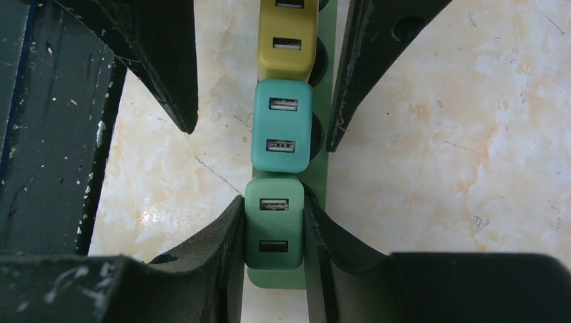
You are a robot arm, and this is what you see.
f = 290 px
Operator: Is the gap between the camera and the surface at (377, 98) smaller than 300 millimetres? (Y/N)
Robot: Y
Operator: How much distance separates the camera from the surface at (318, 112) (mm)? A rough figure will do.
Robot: It's 172 millimetres away.
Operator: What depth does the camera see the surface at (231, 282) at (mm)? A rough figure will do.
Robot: The camera is 45 millimetres from the surface at (231, 282).
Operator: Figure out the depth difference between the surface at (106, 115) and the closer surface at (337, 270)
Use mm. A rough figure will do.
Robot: 166 millimetres farther.
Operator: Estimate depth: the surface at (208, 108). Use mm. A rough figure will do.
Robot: The depth is 204 millimetres.
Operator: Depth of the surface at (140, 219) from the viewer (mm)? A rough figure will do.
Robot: That's 206 millimetres.
